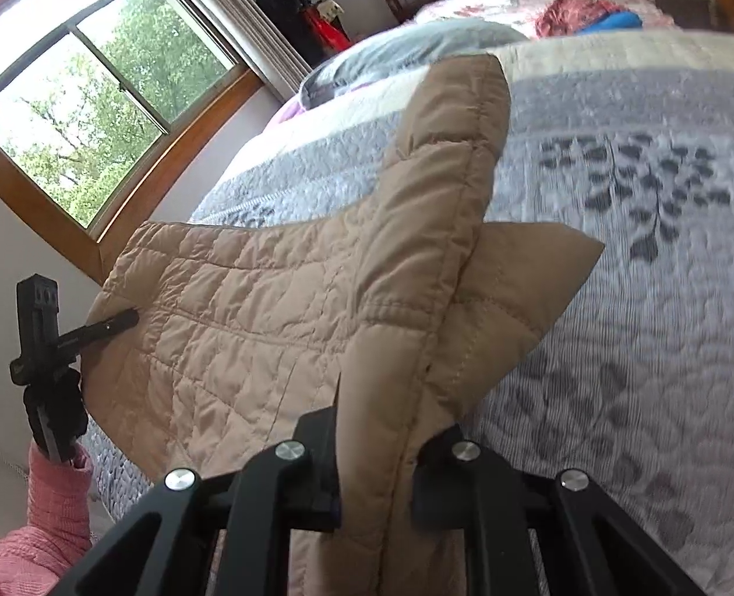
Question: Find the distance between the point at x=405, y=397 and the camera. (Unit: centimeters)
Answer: 8 cm.

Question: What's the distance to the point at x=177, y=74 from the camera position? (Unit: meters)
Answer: 1.52 m.

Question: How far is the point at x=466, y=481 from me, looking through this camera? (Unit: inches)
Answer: 3 in.

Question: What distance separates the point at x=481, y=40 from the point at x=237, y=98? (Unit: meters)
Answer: 1.47 m.

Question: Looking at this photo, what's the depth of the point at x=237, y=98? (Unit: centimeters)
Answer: 169 cm.

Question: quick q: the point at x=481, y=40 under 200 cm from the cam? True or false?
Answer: True.

